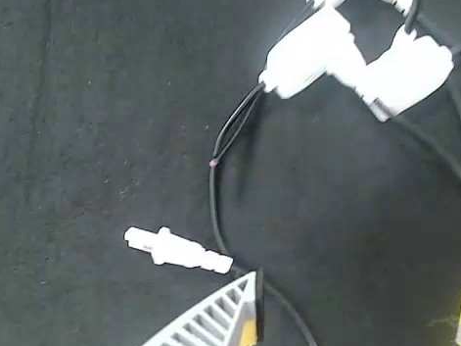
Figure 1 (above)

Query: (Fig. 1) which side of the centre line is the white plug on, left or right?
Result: Right
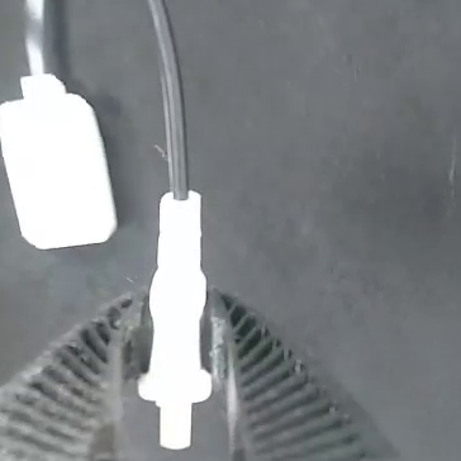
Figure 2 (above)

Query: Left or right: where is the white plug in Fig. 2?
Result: Left
